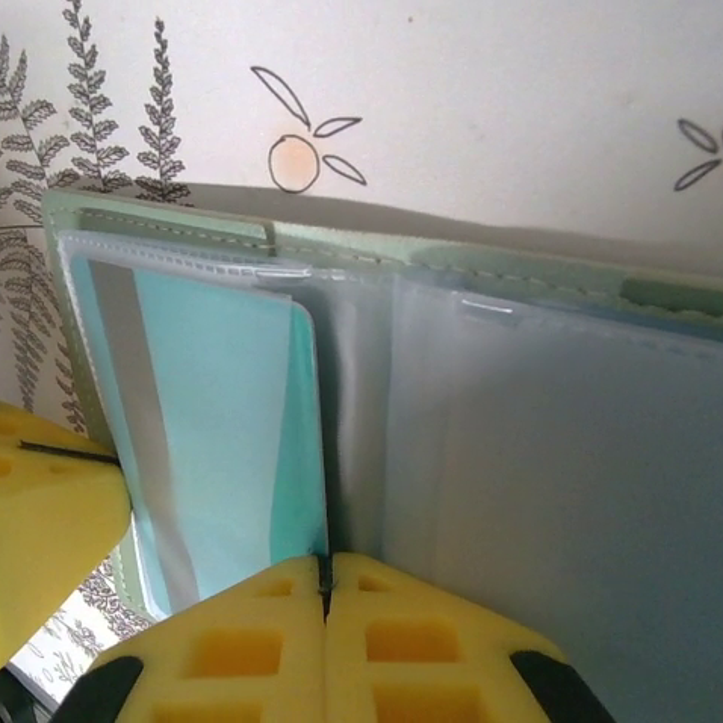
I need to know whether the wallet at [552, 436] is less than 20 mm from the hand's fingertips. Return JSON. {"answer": false}
